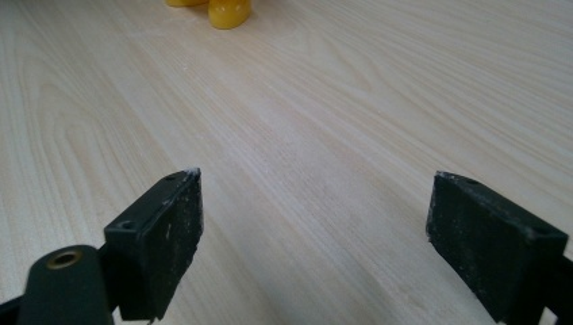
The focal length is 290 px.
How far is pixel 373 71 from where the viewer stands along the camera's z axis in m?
0.211

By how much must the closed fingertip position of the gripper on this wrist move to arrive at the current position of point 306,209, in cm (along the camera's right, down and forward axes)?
(0.1, 1.7, 3.5)

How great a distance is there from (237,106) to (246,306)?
11.8cm

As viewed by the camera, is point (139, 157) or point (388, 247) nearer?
point (388, 247)

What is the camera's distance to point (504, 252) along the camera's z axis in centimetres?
6.7

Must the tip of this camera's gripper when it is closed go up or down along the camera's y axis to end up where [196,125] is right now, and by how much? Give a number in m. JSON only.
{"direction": "up", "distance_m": 0.029}

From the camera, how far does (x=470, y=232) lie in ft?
0.254

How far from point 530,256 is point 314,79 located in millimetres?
166

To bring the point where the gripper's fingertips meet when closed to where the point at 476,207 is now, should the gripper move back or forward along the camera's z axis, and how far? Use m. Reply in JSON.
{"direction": "back", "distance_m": 0.037}

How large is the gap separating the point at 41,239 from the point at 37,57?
0.157 m

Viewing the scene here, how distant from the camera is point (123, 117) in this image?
182mm

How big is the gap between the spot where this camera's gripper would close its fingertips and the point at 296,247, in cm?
4.0

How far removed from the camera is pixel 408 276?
128mm

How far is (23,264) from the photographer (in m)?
0.130

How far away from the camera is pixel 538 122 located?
0.182m

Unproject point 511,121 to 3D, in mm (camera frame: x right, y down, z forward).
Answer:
(142, -26, 183)

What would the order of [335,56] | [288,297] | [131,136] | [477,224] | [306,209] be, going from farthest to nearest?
[335,56] > [131,136] > [306,209] > [288,297] > [477,224]

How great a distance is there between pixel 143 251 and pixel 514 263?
0.082 m

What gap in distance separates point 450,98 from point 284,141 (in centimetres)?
11.7

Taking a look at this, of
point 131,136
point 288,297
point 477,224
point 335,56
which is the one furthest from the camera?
point 335,56

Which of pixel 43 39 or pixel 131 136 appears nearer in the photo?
pixel 131 136

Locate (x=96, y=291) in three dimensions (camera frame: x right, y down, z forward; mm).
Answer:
(-34, 24, 53)

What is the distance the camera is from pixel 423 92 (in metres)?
0.198

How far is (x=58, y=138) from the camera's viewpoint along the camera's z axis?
0.172 meters

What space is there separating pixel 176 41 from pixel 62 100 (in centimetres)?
9.0

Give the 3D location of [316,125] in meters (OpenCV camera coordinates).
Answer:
(0.019, -0.023, 0.180)

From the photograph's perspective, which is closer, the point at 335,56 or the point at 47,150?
the point at 47,150
